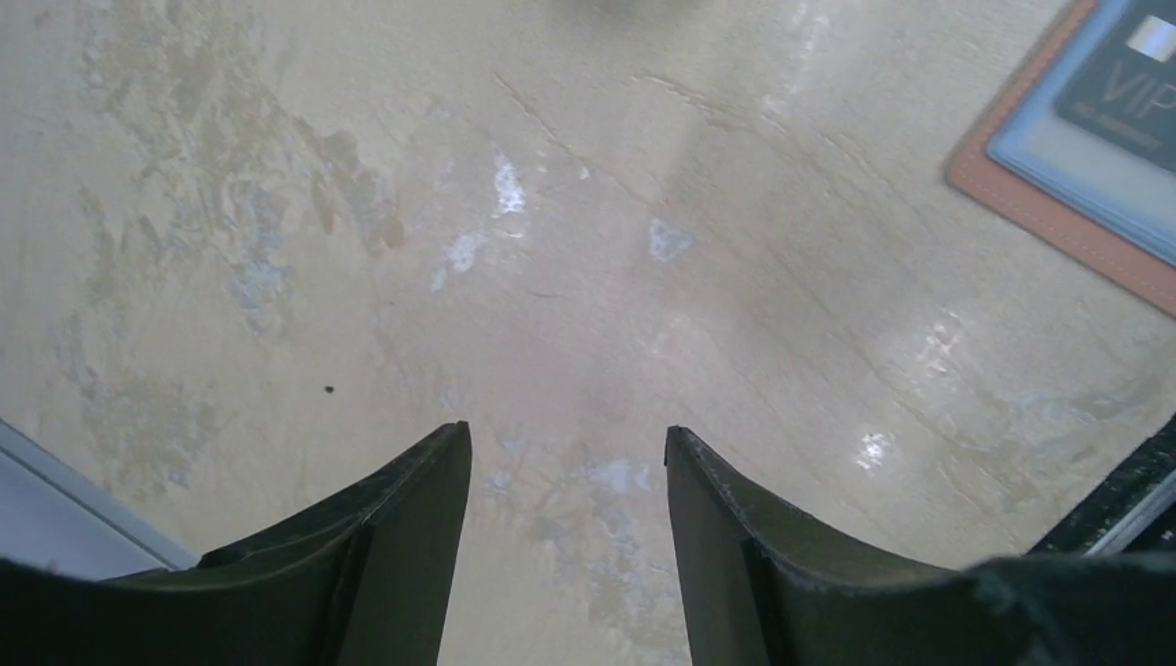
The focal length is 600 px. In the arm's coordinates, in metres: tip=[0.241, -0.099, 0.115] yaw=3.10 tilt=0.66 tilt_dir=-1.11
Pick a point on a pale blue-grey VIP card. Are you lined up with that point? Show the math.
Pale blue-grey VIP card: at (1100, 179)
Going straight down, the gripper lands at: (665, 332)
Error right in the picture ≈ 0.132 m
Error up in the picture ≈ 0.064 m
Picture right, in the arm's axes = (cos(yaw), sin(yaw)) = (cos(3.10), sin(3.10)) = (-0.999, 0.042)
Picture up, in the arm's axes = (-sin(yaw), cos(yaw)) = (-0.042, -0.999)
Move = error right * picture right + error up * picture up = 0.132 * (-0.999, 0.042) + 0.064 * (-0.042, -0.999) = (-0.135, -0.058) m
Target = tip + move = (0.241, -0.099) + (-0.135, -0.058) = (0.106, -0.157) m
Distance to move = sqrt((-0.135)^2 + (-0.058)^2) = 0.147 m
Lined up (within 0.02 m)? 0.147 >= 0.02, so no
